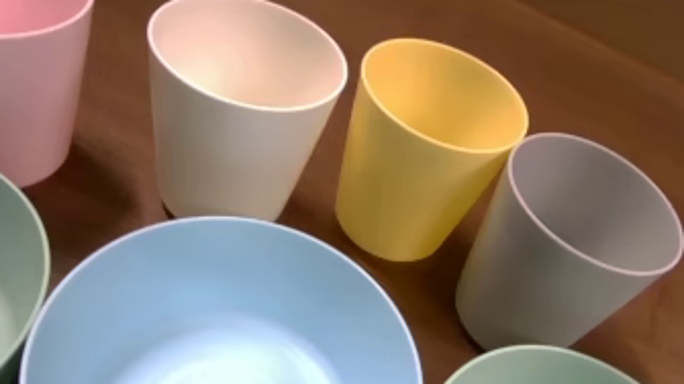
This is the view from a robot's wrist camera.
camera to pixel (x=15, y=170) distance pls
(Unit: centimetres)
28.0 cm
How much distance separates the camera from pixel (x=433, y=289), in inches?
12.1 in
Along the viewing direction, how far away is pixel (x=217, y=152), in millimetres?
253 mm
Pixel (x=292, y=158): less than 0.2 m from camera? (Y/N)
N
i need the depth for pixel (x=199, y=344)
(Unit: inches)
9.9 in
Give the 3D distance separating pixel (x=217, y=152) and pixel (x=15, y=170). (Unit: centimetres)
8.9 cm
